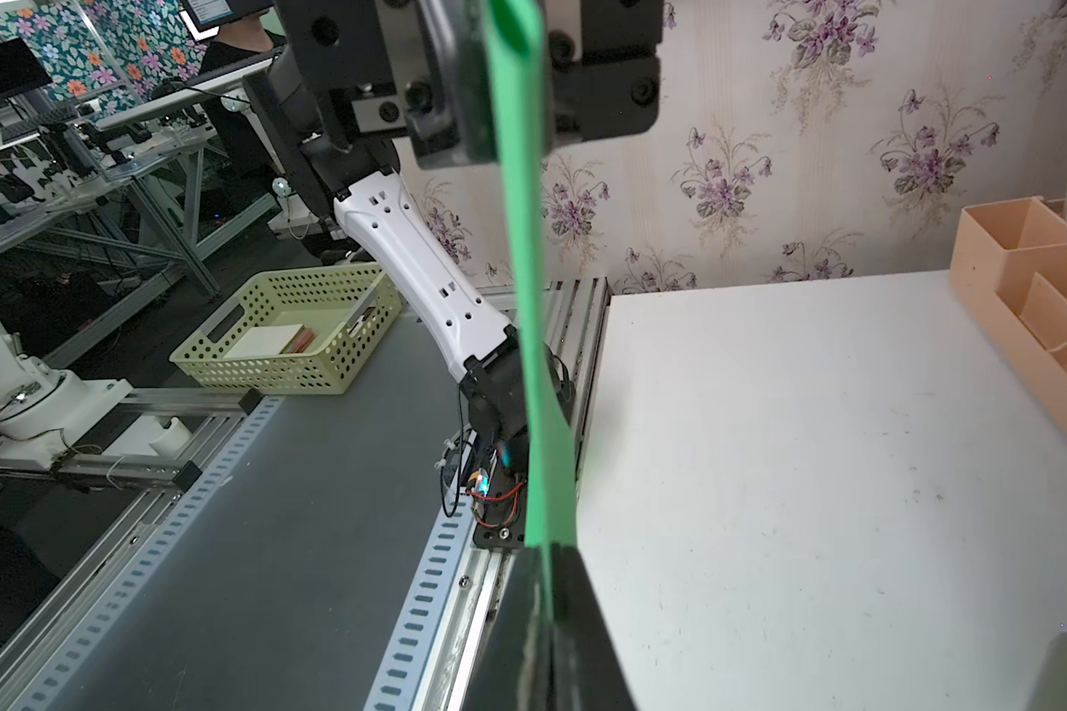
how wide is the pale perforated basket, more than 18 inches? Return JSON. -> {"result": false}
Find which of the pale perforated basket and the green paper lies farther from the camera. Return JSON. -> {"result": "pale perforated basket"}
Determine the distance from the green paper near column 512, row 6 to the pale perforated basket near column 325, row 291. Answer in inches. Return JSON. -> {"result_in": 34.4}
